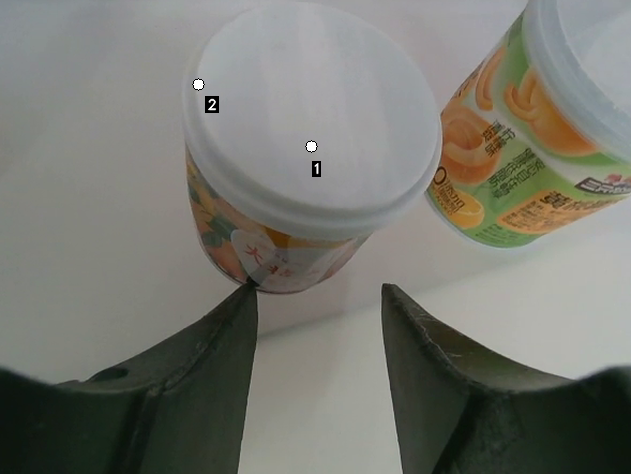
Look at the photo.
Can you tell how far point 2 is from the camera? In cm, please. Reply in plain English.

The range from the camera to point 2 is 8.6 cm.

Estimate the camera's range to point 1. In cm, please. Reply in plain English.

Point 1 appears at a camera distance of 8.8 cm.

